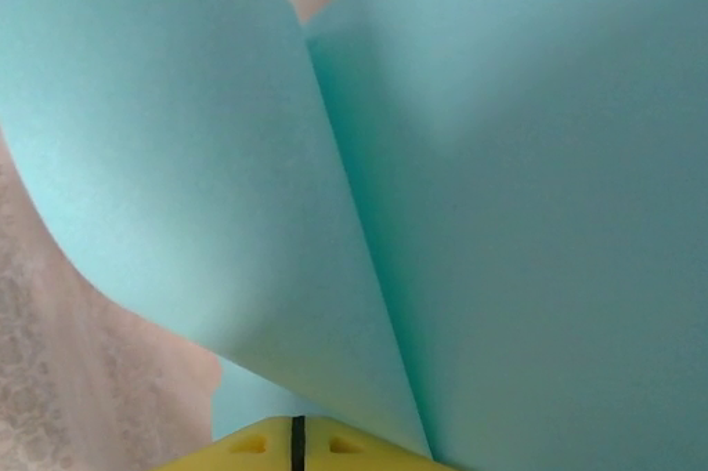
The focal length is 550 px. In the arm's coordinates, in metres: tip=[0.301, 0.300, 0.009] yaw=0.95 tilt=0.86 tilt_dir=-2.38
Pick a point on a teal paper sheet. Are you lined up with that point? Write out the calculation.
Teal paper sheet: at (530, 75)
Spot straight below the gripper: (318, 436)
Error right in the picture ≈ 0.030 m
Error up in the picture ≈ 0.061 m
Picture right, in the arm's axes = (cos(yaw), sin(yaw)) = (cos(0.95), sin(0.95)) = (0.582, 0.813)
Picture up, in the arm's axes = (-sin(yaw), cos(yaw)) = (-0.813, 0.582)
Move = error right × picture right + error up × picture up = 0.030 × (0.582, 0.813) + 0.061 × (-0.813, 0.582) = (-0.032, 0.060) m
New position = tip + move = (0.301, 0.300) + (-0.032, 0.060) = (0.269, 0.360) m
Length of the move = √((-0.032)² + 0.060²) = 0.068 m
Lined up (within 0.02 m)? 0.068 ≥ 0.02, so no
